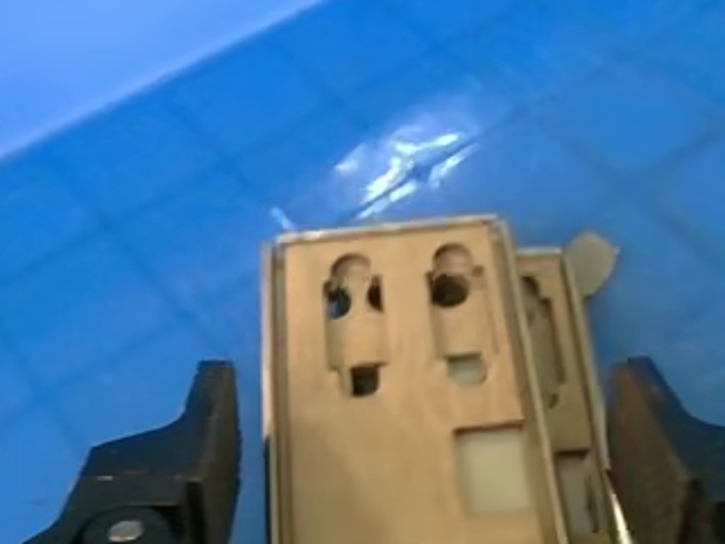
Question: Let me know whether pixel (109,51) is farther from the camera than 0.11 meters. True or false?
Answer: true

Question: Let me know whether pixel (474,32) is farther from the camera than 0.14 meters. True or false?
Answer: true

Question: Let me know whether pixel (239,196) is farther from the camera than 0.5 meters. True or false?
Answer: false

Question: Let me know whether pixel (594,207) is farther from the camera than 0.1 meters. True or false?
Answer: true

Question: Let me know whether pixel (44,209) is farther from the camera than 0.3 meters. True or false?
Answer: false

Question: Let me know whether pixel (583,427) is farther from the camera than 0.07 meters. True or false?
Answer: true

